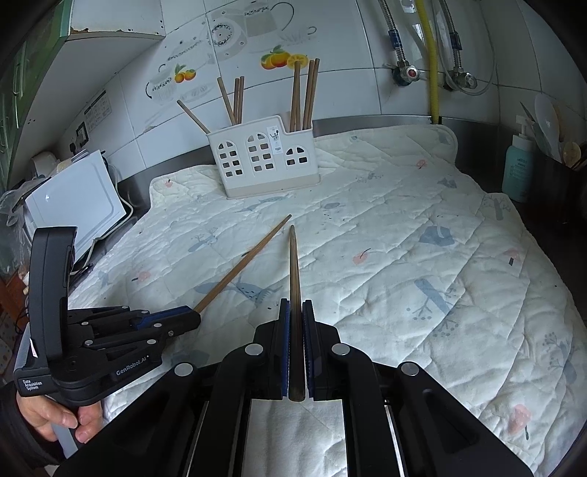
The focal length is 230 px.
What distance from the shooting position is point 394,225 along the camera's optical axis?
25.3 cm

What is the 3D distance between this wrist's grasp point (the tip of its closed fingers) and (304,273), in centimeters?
9.3

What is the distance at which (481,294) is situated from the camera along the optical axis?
14.3 centimetres

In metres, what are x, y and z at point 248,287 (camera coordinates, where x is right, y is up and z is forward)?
(-0.044, -0.038, 0.220)

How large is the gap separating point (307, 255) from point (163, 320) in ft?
0.52

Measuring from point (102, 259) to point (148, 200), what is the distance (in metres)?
0.31

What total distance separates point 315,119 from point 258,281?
37.9cm

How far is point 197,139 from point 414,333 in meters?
0.59

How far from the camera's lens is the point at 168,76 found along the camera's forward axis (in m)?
0.38

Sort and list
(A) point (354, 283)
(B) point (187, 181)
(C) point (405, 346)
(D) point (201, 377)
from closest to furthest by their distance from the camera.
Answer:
(D) point (201, 377) → (C) point (405, 346) → (A) point (354, 283) → (B) point (187, 181)

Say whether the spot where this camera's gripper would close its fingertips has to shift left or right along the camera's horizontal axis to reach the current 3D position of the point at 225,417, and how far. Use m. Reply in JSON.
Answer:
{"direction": "left", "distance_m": 0.019}

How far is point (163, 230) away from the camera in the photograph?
391 mm

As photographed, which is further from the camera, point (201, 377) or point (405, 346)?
point (405, 346)

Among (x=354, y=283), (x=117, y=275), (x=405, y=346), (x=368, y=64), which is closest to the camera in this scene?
(x=405, y=346)

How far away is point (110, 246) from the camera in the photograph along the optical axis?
463 mm

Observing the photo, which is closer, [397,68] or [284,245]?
[284,245]

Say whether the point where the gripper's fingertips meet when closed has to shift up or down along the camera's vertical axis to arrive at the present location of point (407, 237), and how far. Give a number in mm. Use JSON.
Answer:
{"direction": "up", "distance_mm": 50}

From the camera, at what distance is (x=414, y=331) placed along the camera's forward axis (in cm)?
14.1

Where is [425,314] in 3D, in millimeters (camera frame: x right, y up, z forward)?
(103, -50, 149)

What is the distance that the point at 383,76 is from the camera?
0.33 meters

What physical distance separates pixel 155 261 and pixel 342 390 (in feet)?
1.08

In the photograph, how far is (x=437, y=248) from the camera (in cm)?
20.1

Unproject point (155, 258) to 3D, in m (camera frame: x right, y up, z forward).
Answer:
(-0.219, -0.013, 0.311)

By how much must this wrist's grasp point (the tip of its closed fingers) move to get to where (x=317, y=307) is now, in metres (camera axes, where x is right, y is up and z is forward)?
(0.020, -0.011, 0.053)

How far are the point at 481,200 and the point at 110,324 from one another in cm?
47.7

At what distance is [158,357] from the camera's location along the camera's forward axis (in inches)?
4.80
